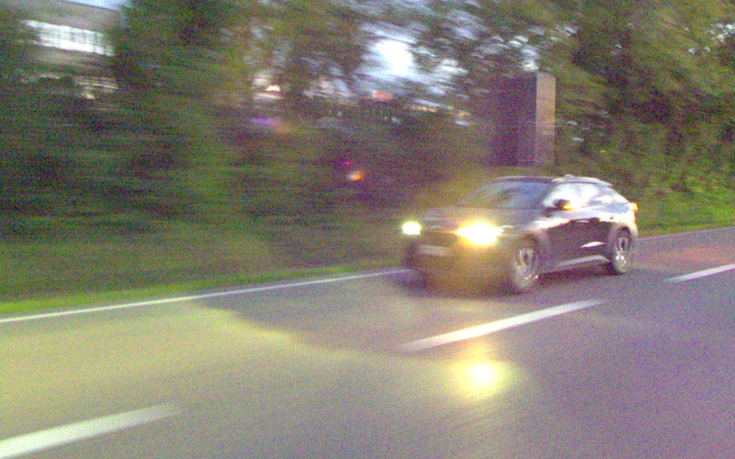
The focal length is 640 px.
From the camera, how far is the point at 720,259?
12.6 meters

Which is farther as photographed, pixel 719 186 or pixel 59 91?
pixel 719 186

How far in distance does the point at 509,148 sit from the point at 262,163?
7.25 metres

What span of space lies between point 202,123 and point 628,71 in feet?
66.0

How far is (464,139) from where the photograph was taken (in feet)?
67.0

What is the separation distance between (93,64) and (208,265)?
5.28m

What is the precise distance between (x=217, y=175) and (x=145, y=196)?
2063 millimetres

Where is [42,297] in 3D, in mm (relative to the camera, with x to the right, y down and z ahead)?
(-4656, 929, 9338)

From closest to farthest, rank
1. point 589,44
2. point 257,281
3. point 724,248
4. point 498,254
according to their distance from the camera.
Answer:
point 498,254 → point 257,281 → point 724,248 → point 589,44

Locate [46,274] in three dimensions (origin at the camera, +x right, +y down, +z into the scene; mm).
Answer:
(-4849, 633, 9834)

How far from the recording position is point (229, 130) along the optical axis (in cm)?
1529

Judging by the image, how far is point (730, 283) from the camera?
31.4ft

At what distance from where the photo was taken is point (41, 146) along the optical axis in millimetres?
12186

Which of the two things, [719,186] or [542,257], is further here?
[719,186]

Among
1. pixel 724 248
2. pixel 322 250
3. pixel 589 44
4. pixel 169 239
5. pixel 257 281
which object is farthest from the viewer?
pixel 589 44

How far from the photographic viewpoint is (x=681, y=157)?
29.7 meters

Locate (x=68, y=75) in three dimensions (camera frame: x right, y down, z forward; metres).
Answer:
(-6.01, -2.99, 12.76)

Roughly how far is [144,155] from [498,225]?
8.01m

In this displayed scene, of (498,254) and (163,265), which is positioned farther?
(163,265)

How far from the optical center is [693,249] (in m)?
14.4

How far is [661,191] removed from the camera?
92.3 feet

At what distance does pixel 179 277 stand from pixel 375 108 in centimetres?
1150

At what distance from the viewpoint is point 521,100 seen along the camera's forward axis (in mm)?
17786
